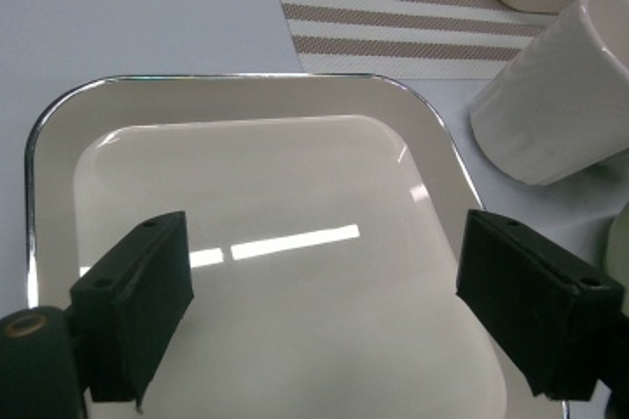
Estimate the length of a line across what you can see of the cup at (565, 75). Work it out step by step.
True size: about 6.1 cm
Endpoints: (545, 30), (604, 159)
Size in the image = sqrt((604 - 545)^2 + (159 - 30)^2) = 142 px
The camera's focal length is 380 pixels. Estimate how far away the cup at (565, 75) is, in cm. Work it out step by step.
Depth = focal length * true size / size in the image = 380 * 6.1 / 142 = 16.3 cm
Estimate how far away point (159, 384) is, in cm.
11.1
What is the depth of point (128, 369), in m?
0.06
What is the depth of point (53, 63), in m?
0.15
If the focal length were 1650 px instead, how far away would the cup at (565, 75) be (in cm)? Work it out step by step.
Depth = focal length * true size / size in the image = 1650 * 6.1 / 142 = 70.9 cm
